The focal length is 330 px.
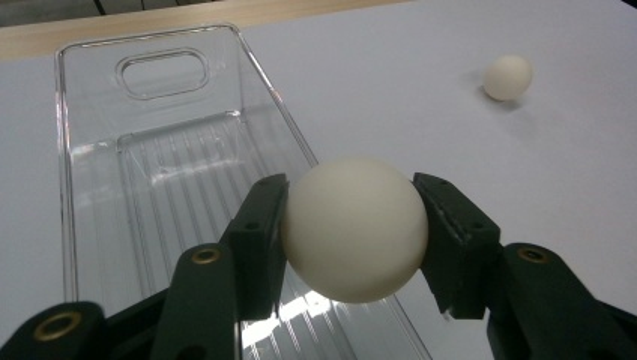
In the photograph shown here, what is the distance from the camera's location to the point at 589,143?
284mm

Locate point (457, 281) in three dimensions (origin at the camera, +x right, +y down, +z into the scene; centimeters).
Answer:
(2.7, 2.0, 6.3)

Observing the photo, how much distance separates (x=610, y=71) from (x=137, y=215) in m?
0.487

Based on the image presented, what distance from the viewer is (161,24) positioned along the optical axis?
0.355 metres

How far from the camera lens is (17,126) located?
0.232m

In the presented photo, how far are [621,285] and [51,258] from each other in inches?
13.60

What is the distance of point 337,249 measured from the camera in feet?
0.225

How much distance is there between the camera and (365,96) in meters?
0.290

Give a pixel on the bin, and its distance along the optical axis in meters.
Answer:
[80, 159], 0.218 meters

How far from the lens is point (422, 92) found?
302 mm

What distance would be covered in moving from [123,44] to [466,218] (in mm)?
210

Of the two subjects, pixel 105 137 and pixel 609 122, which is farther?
pixel 609 122

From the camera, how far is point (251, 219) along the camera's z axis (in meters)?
0.071

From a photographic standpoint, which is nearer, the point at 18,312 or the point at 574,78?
the point at 18,312

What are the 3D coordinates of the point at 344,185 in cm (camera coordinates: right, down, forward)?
(0.6, 0.1, 7.1)

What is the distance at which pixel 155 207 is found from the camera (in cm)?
20.5

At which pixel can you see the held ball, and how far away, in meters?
(356,228), 0.067 meters

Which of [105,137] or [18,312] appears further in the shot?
[105,137]
